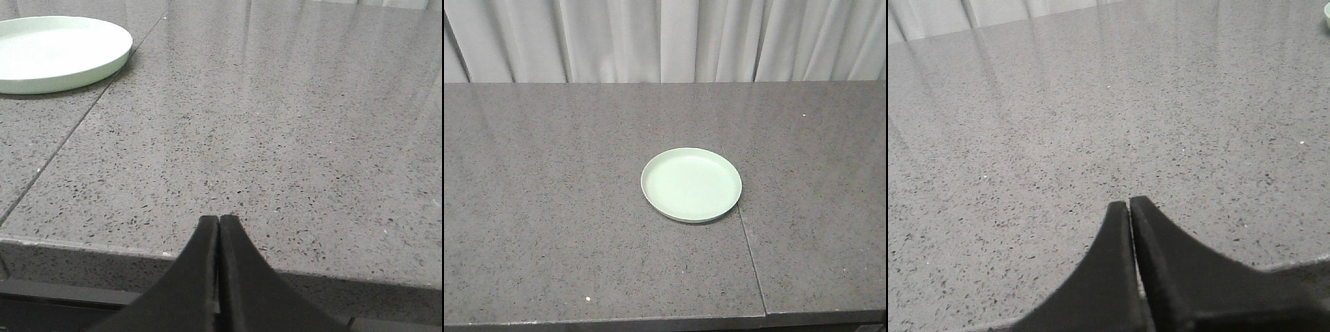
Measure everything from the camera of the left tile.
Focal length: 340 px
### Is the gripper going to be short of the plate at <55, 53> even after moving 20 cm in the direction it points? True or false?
true

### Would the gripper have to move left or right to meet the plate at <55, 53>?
Pretty sure it's left.

